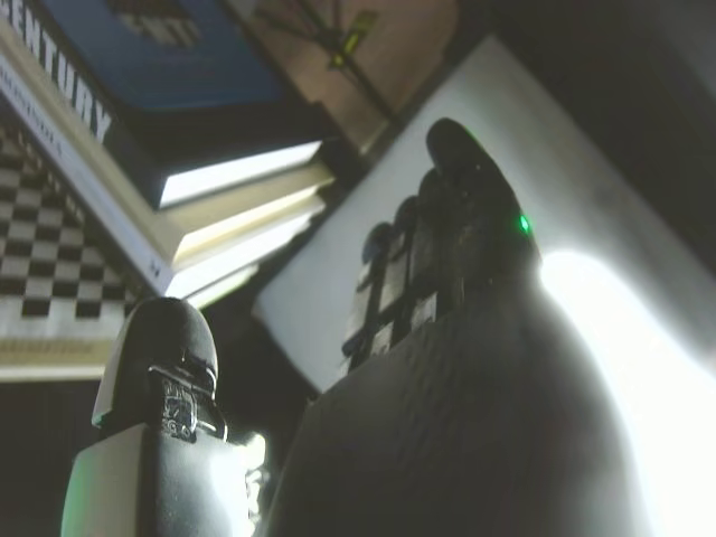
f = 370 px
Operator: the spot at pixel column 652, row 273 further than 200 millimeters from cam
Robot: yes
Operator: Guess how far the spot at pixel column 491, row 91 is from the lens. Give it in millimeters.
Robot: 333 millimeters
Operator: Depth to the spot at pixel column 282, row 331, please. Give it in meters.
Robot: 0.633 meters
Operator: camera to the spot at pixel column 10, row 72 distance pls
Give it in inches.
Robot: 9.2 inches
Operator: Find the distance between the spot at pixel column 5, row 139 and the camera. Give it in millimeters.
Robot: 269 millimeters
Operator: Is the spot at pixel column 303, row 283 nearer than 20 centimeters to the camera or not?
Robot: no
